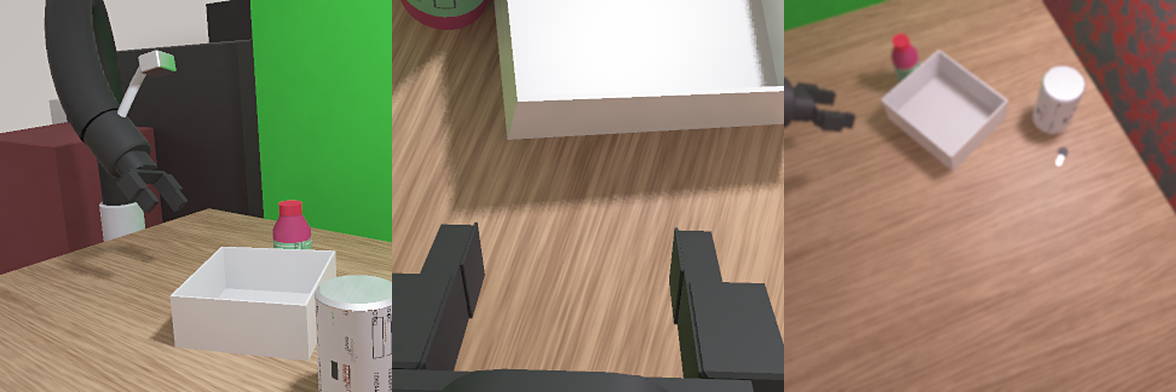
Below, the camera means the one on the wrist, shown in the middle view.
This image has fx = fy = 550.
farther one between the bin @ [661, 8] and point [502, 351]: the bin @ [661, 8]
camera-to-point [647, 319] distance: 29.8 centimeters
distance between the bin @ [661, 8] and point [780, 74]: 8.4 centimeters
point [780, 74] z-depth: 33.5 centimeters
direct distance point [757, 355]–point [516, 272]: 17.6 centimeters
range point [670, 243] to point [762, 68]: 12.7 centimeters
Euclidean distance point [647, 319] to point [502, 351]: 7.8 centimeters
